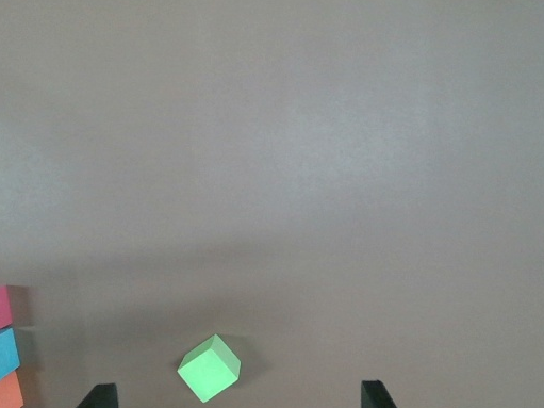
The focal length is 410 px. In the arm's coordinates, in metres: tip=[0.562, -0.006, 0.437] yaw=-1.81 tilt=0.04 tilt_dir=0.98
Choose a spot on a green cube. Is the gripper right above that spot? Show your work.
Green cube: at (210, 368)
Spot straight below the gripper: (270, 247)
Error right in the picture ≈ -0.083 m
Error up in the picture ≈ -0.156 m
Picture right, in the arm's axes = (cos(yaw), sin(yaw)) = (cos(-1.81), sin(-1.81)) = (-0.237, -0.972)
Picture up, in the arm's axes = (-sin(yaw), cos(yaw)) = (0.972, -0.237)
Move = error right * picture right + error up * picture up = -0.083 * (-0.237, -0.972) + (-0.156) * (0.972, -0.237) = (-0.132, 0.118) m
Goal = tip + move = (0.562, -0.006) + (-0.132, 0.118) = (0.430, 0.112) m
Length of the move = sqrt((-0.132)^2 + 0.118^2) = 0.177 m
Lined up (within 0.02 m)? 0.177 >= 0.02, so no
